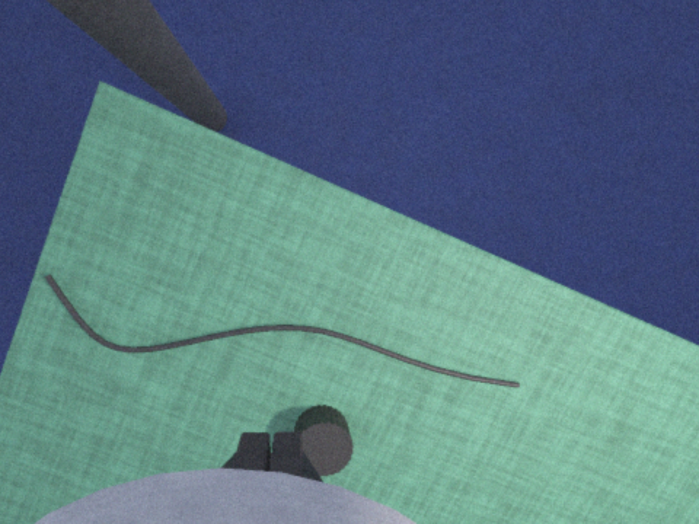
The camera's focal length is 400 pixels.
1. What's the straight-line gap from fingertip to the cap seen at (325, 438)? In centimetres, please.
Estimated at 25.4 centimetres.
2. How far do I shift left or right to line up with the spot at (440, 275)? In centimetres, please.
I'd say 13.7 centimetres to the right.
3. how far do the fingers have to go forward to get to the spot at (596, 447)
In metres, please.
0.263 metres from the fingertips.
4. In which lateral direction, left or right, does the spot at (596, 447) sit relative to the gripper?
It's right for the spot at (596, 447).
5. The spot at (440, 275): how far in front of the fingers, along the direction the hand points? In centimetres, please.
Still 24.8 centimetres.
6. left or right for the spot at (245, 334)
It's left for the spot at (245, 334).
